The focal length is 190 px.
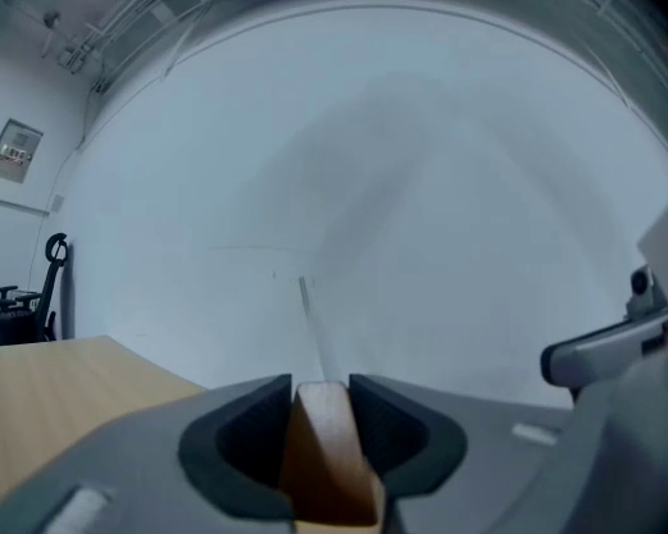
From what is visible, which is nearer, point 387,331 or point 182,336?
point 387,331

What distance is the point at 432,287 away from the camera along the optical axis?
287 millimetres

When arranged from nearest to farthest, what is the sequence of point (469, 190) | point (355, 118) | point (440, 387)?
point (440, 387)
point (469, 190)
point (355, 118)

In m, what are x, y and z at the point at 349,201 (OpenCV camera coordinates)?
(0.027, -0.112, 0.327)

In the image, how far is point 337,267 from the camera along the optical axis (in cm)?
31.1

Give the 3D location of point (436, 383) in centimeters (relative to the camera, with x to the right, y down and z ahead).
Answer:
(16.6, 17.9, 25.9)

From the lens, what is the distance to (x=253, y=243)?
0.337 m

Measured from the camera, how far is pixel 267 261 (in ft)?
1.074

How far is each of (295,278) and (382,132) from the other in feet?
1.080

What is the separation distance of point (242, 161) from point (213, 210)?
12.6cm

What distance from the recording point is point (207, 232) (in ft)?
1.169

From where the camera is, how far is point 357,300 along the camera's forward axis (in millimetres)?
298

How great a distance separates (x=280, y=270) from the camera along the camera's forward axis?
1.055 feet

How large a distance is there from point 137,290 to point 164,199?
0.260 metres

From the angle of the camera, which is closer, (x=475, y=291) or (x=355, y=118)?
(x=475, y=291)

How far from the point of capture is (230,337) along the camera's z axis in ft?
1.026

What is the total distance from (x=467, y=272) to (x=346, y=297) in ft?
0.651

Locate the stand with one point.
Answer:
(328, 462)
